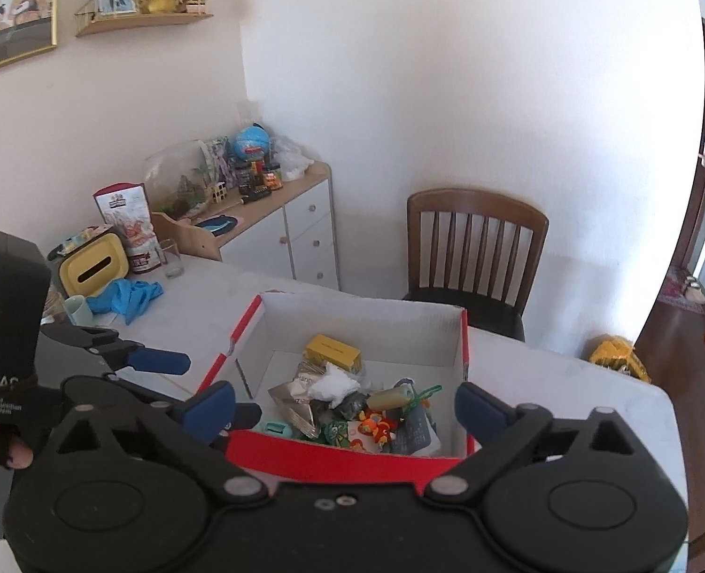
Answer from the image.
<question>The cluttered white sideboard at <279, 228> and the yellow tissue box at <94, 270>: which is further from the camera?</question>
<answer>cluttered white sideboard</answer>
<question>The point at <259, 87> and the point at <494, 76>: which is further from the camera?</question>
<answer>point at <259, 87></answer>
<question>The point at <365, 264> and the point at <462, 106>: which is further from the camera?</question>
<answer>point at <365, 264></answer>
<question>The point at <345, 371> and the point at <502, 328>: which is further from the camera?</question>
<answer>point at <502, 328></answer>
<question>depth from camera for the point at <438, 50>
I need it in centimetres. Leave out the unit.</question>
<answer>86.3</answer>
<question>how far is the cluttered white sideboard at <279, 228> from the point at <494, 76> in real life
I need it in centimetres. Leave out the unit.</question>
<answer>80.5</answer>
